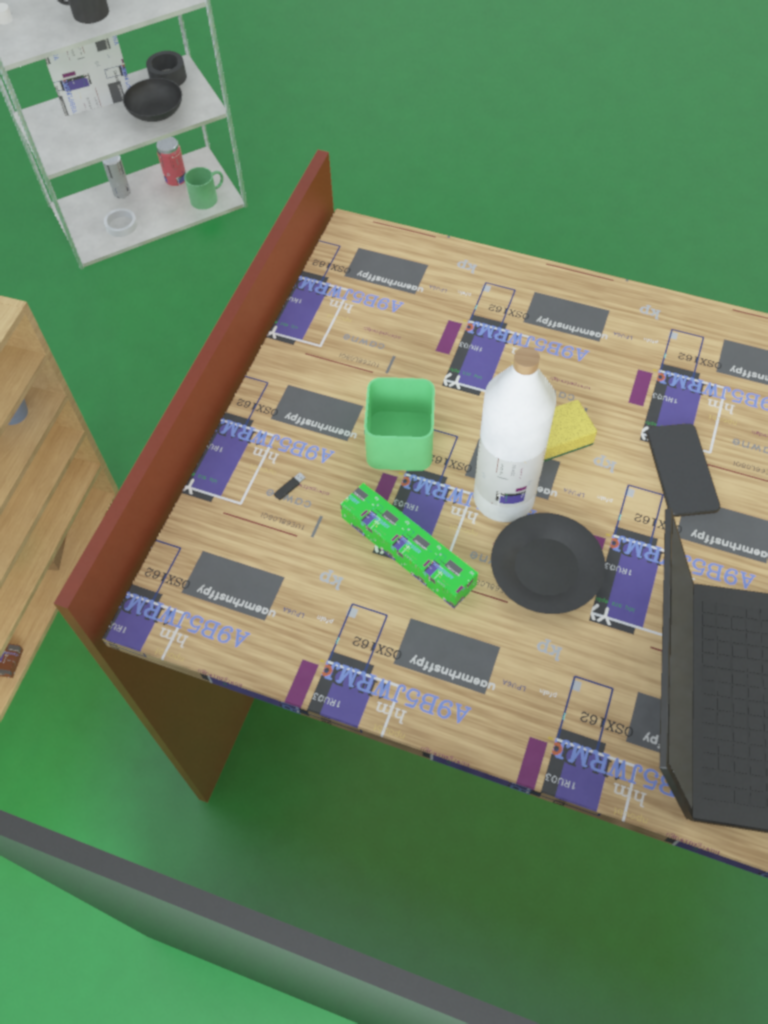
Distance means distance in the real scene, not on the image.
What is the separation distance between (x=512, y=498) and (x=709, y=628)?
308 millimetres

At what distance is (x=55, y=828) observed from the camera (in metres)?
2.03

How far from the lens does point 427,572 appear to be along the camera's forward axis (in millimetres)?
1298

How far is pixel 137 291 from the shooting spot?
2.79 meters

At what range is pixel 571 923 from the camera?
1921 millimetres

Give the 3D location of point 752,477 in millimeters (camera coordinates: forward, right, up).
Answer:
(1409, 533, 50)

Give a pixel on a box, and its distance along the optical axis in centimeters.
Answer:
(409, 545), 131.9 centimeters

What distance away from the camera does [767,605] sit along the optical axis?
1.29 metres

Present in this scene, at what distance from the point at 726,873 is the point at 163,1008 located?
113.6cm

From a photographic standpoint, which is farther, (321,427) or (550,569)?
(321,427)

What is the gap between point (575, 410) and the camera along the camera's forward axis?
1432 mm

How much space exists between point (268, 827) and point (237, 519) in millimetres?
905

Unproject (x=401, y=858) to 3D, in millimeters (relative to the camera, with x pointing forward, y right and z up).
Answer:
(1989, 36, -707)

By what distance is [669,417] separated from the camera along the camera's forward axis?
4.808 ft

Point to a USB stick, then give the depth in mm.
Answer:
(289, 486), 1408 mm

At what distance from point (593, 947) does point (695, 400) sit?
1102mm

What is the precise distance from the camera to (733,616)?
4.224 feet

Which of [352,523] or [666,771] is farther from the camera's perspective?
[352,523]

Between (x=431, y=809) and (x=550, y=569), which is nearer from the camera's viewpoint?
(x=550, y=569)
